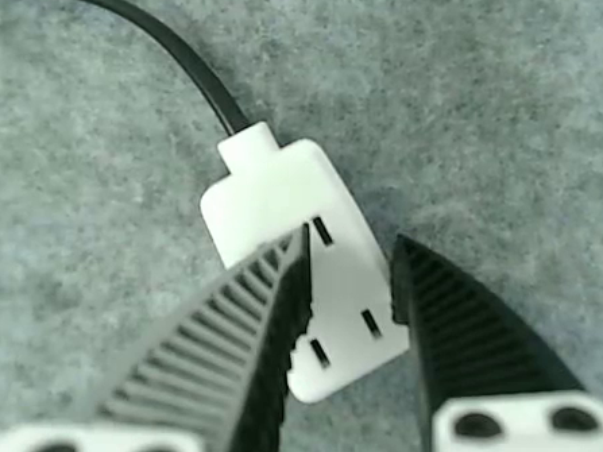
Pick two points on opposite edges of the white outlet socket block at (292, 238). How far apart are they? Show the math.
Real size ≈ 5.7 cm
Opposite edges: (236, 134), (365, 372)
Size in pixels = √((365 − 236)² + (372 − 134)²) = 271 px
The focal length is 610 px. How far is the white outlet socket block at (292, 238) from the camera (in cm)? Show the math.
Distance from the camera = focal length × real size / size in pixels = 610 × 5.7 / 271 = 12.8 cm
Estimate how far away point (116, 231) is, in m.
0.134
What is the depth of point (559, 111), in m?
0.151
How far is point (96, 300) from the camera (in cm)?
13.4
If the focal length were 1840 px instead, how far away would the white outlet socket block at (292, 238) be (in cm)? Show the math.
Distance from the camera = focal length × real size / size in pixels = 1840 × 5.7 / 271 = 38.7 cm
